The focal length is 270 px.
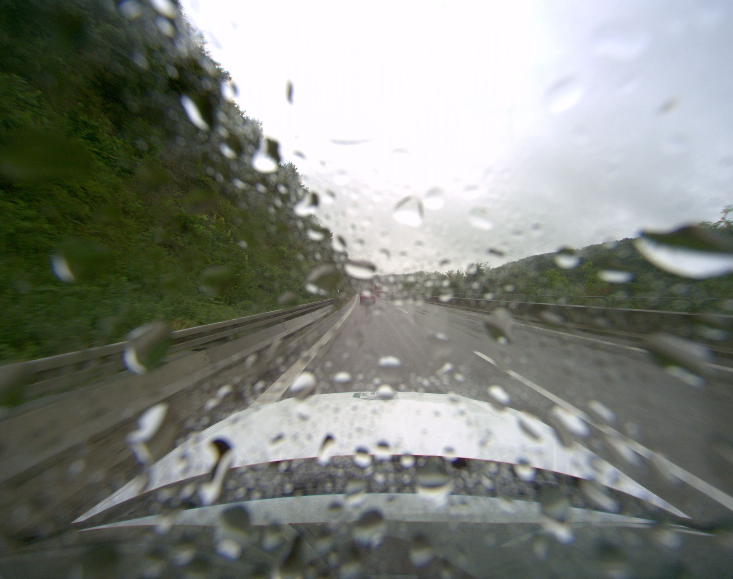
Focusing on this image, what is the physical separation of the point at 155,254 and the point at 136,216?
12.8 feet

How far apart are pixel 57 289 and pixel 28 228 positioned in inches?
69.0

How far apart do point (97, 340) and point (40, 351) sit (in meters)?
0.64

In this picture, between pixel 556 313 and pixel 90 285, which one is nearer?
pixel 90 285

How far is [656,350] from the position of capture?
21.9 feet

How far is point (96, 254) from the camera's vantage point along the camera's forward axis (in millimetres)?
6773

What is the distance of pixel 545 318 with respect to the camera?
1268 cm

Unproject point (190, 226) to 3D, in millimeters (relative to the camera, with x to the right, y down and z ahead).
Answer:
(-7809, -2618, 11843)

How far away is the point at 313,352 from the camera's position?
6738 millimetres

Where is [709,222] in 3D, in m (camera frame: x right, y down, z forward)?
(12.82, -2.44, 10.40)

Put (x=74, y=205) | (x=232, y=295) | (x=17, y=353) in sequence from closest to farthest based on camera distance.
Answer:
(x=17, y=353) < (x=74, y=205) < (x=232, y=295)

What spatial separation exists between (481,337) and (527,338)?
1.37 metres

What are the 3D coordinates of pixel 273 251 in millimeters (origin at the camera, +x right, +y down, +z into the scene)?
(-8096, -2947, 22527)

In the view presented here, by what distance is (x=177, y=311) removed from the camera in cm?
676

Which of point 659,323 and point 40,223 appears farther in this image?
point 659,323

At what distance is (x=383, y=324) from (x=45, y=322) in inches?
383

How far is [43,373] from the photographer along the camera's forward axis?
389 cm

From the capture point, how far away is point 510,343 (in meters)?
7.73

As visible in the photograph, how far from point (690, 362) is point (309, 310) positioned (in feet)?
39.7

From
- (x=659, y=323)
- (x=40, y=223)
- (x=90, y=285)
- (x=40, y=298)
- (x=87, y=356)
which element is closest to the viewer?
(x=87, y=356)

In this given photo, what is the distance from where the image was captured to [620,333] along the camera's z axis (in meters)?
8.32

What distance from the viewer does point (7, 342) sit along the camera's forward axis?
3598 mm

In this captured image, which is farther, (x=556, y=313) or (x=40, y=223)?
(x=556, y=313)
